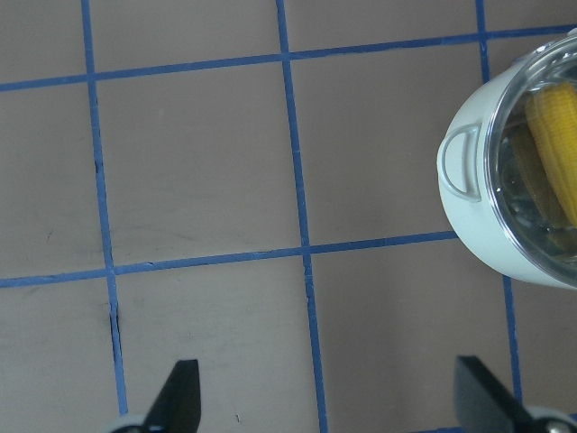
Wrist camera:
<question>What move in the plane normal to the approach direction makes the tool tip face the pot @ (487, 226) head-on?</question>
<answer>Needs 17 centimetres right and 2 centimetres up to point at the pot @ (487, 226).</answer>
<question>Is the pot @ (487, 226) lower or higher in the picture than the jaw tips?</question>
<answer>In the picture, the pot @ (487, 226) appears higher than the jaw tips.</answer>
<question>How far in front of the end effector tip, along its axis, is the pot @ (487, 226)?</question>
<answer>Looks like 23 centimetres.</answer>
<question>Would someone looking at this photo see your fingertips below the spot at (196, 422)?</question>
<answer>No.</answer>
